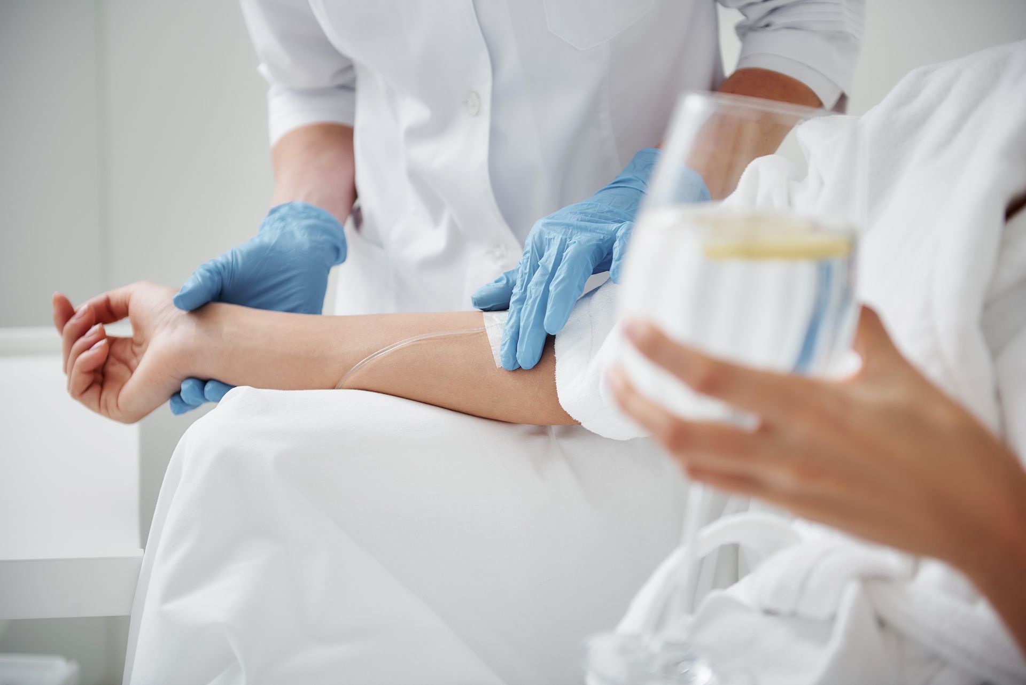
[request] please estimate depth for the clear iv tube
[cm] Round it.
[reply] Around 68 cm
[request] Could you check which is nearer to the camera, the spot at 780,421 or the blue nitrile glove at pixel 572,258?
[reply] The spot at 780,421
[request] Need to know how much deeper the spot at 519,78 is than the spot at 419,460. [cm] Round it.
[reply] Around 21 cm
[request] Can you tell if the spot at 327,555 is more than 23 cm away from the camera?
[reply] Yep
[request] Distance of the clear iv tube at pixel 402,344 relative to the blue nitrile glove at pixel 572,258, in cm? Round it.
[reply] Around 12 cm
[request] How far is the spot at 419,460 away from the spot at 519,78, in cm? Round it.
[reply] Around 33 cm
